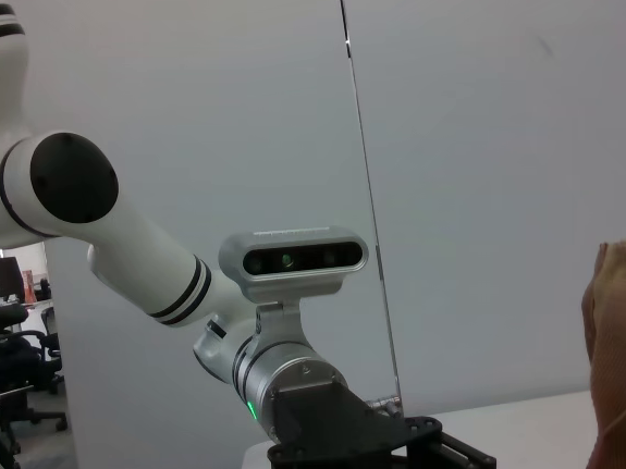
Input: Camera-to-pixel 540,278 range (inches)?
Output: 32.3
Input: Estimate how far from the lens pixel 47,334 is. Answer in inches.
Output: 179.8
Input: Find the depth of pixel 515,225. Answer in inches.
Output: 32.3
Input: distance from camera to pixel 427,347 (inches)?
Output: 32.4
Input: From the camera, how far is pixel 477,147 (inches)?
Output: 32.2
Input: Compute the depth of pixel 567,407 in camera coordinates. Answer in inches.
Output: 30.3
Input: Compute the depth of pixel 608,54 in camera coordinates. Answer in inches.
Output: 32.0
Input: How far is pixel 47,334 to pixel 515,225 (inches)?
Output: 170.6
